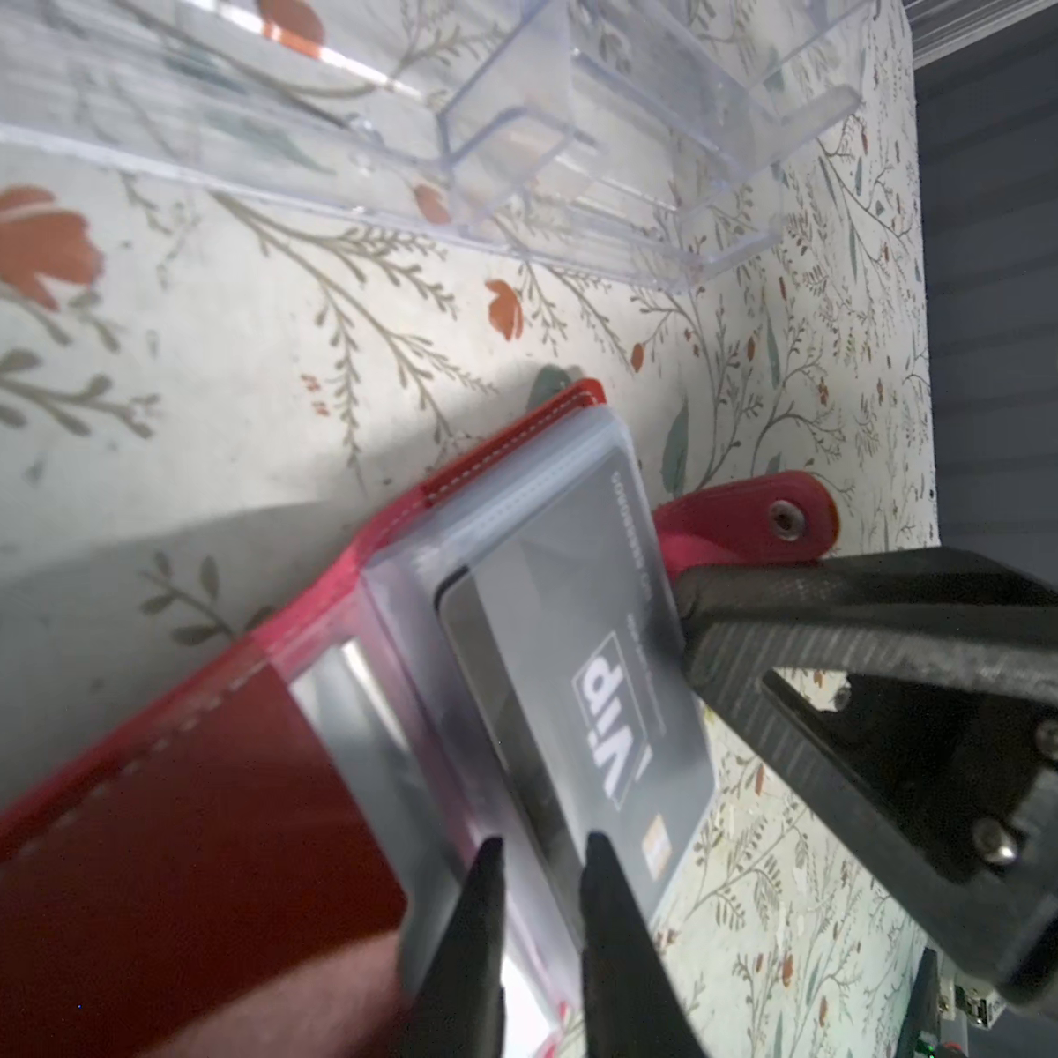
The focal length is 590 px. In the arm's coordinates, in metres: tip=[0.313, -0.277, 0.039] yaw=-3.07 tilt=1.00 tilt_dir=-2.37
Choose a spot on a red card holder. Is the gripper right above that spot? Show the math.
Red card holder: pixel (209, 780)
Spot straight below the gripper: (541, 864)
Offset right in the image: about -0.047 m
Offset up in the image: about 0.020 m
Image right, in the arm's axes = (cos(yaw), sin(yaw)) = (cos(-3.07), sin(-3.07)) = (-0.997, -0.072)
Image up, in the arm's axes = (-sin(yaw), cos(yaw)) = (0.072, -0.997)
Move = offset right * image right + offset up * image up = -0.047 * (-0.997, -0.072) + 0.020 * (0.072, -0.997) = (0.048, -0.017) m
New position = tip + move = (0.313, -0.277) + (0.048, -0.017) = (0.361, -0.294) m
Length of the move = sqrt(0.048^2 + (-0.017)^2) = 0.051 m
Lined up (within 0.02 m)? 0.051 >= 0.02, so no
